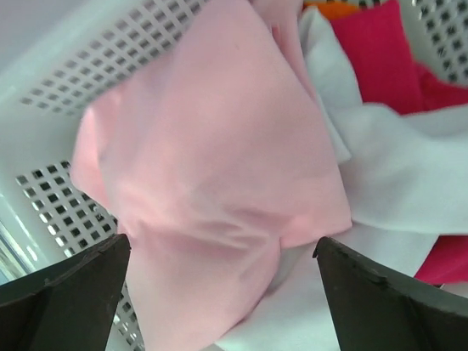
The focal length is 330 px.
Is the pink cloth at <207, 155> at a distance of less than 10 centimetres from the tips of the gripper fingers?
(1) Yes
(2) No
(1)
